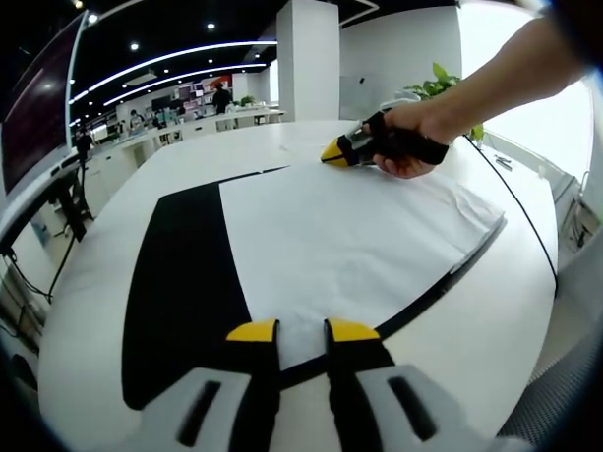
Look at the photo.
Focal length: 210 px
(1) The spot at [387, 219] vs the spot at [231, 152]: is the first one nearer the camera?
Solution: Yes
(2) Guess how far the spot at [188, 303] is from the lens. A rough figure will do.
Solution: 13 cm
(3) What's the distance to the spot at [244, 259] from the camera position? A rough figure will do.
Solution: 17 cm
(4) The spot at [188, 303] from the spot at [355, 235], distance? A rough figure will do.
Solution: 16 cm
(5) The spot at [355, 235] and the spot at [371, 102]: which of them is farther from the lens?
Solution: The spot at [371, 102]
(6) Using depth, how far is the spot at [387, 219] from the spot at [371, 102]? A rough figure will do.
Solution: 338 cm
